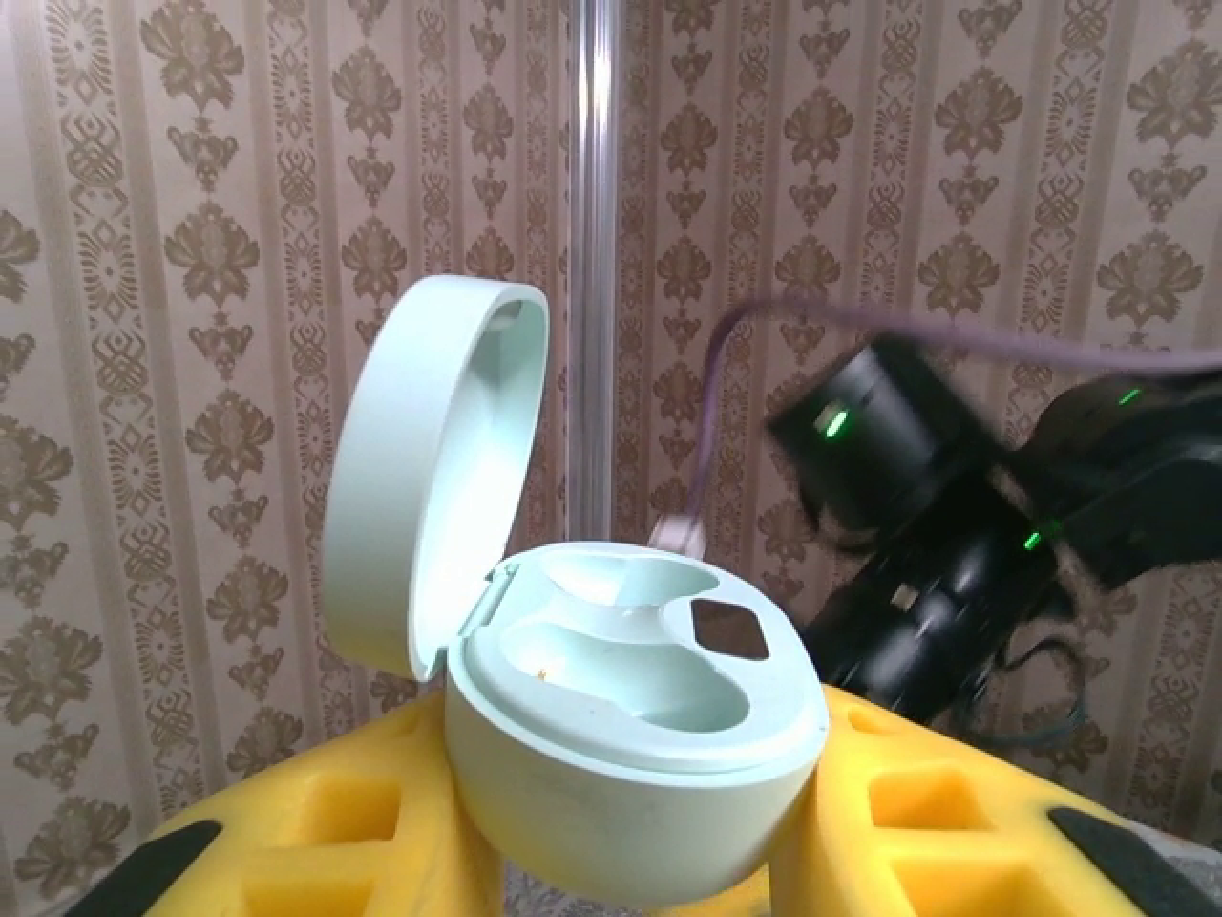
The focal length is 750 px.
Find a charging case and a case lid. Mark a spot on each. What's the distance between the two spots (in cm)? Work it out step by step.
Charging case: pixel (634, 763), depth ~ 6.0 cm
Case lid: pixel (396, 482), depth ~ 5.8 cm
Difference in the image plane ~ 2.9 cm
Depth difference = 6.0 - 5.8 = 0.2 cm
Straight-line distance = sqrt(difference in the image plane**2 + depth difference**2) = sqrt(2.9**2 + 0.2**2) = 2.9 cm
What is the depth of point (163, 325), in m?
0.521
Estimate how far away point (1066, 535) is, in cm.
24.9
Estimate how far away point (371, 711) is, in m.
0.723
